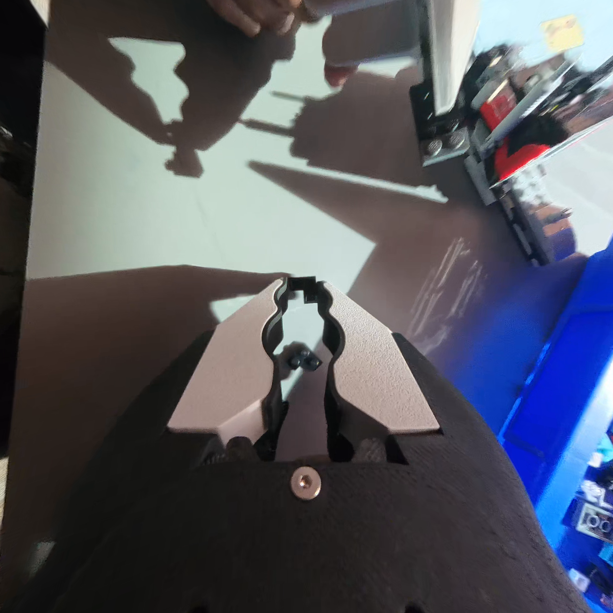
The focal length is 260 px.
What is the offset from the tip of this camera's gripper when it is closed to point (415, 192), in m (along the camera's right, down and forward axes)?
(0.071, -0.058, 0.012)

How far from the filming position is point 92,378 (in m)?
0.153

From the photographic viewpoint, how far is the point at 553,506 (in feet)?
0.352

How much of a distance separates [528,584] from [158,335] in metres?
0.172

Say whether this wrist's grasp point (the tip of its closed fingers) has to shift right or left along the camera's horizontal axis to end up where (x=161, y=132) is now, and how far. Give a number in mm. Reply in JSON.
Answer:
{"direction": "left", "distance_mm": 89}

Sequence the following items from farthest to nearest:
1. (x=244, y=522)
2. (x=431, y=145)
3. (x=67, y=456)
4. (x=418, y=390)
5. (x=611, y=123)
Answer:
1. (x=611, y=123)
2. (x=67, y=456)
3. (x=431, y=145)
4. (x=418, y=390)
5. (x=244, y=522)

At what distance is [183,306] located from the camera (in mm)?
157

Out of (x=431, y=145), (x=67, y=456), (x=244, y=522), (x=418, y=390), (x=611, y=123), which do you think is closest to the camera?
(x=244, y=522)

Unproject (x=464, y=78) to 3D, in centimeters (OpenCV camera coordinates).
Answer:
(9.1, -13.1, 14.7)

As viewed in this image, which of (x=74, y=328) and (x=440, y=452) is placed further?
(x=74, y=328)

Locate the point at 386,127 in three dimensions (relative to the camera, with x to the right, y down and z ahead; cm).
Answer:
(5.2, -11.6, 16.6)

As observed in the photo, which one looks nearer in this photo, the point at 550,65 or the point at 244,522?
the point at 244,522

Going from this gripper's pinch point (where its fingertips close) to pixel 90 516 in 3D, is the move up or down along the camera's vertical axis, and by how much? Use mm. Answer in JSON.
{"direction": "down", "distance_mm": 54}

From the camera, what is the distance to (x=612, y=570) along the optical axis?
0.506 ft

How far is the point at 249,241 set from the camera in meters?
0.160

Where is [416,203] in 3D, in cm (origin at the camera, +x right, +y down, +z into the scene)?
(7.0, -6.6, 16.5)

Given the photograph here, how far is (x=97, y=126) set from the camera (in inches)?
6.26

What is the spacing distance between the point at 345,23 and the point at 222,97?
82 mm

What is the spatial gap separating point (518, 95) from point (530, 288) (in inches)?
4.24

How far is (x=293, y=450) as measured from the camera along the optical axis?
15.5 centimetres

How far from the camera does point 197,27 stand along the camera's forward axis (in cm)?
16.3

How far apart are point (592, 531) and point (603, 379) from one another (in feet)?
0.379

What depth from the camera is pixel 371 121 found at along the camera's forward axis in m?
0.166

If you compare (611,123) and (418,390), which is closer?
(418,390)

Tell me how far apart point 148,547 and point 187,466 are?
15 mm

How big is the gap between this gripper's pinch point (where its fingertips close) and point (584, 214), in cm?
19.0

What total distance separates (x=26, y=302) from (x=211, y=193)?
12.8 cm
